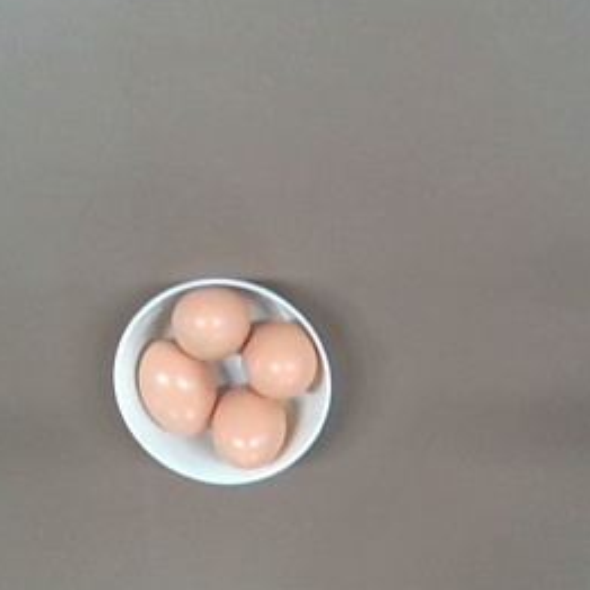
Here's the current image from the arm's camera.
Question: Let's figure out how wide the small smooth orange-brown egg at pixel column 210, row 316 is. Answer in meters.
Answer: 0.041 meters

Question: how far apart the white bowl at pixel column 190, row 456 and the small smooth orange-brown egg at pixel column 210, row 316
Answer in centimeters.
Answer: 9.1 centimeters

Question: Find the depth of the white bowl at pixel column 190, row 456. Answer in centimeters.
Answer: 50.3 centimeters

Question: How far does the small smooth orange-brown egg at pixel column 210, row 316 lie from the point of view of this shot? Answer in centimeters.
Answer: 46.0 centimeters

